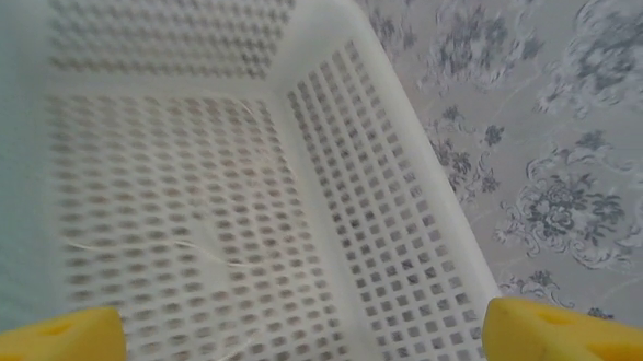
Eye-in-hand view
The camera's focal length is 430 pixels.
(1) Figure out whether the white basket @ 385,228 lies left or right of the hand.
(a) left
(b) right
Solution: b
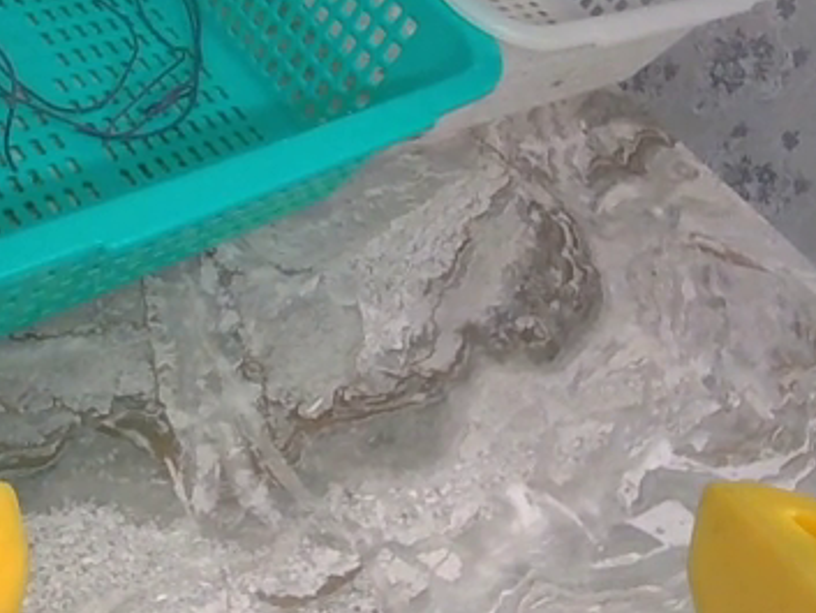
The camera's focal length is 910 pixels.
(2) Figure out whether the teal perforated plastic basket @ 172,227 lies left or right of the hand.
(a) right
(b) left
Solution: b
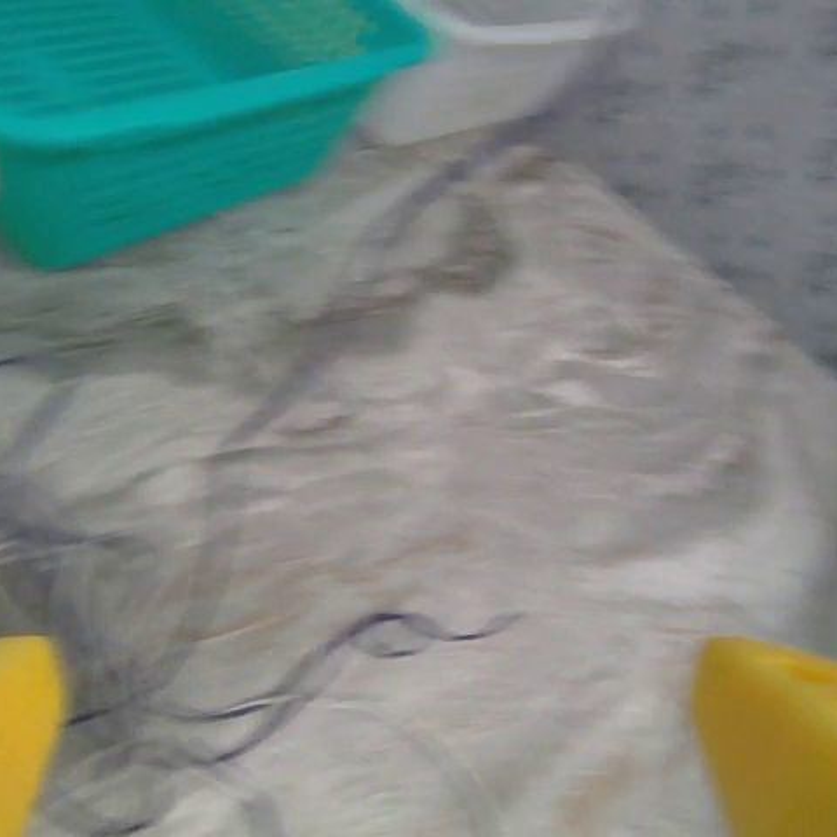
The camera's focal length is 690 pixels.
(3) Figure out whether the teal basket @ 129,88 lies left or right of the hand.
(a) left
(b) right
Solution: a
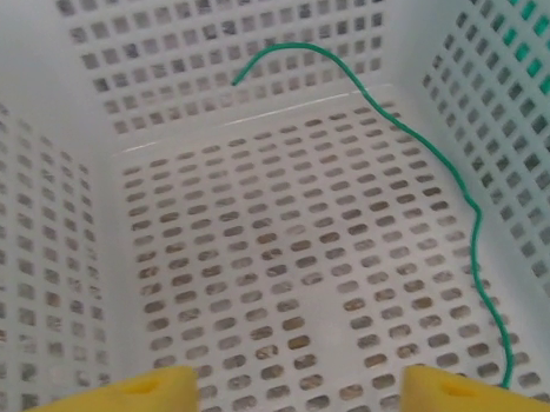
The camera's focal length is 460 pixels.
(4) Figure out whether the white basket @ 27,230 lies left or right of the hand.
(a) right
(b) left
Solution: b
